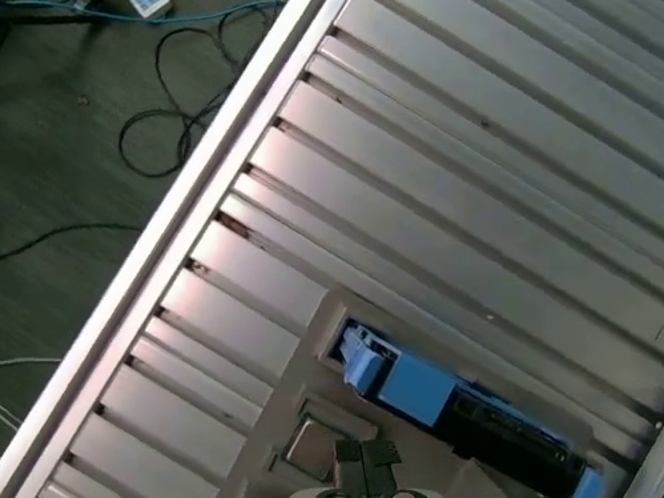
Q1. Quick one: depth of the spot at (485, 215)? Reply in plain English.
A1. Looks like 15.3 inches.

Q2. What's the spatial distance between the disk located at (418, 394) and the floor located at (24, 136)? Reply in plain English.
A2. That's roughly 50.0 inches.

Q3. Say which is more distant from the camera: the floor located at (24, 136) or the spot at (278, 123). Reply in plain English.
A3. The floor located at (24, 136) is further away.

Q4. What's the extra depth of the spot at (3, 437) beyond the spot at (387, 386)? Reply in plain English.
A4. Something like 37.2 inches.

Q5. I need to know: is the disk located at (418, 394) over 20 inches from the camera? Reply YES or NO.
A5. NO

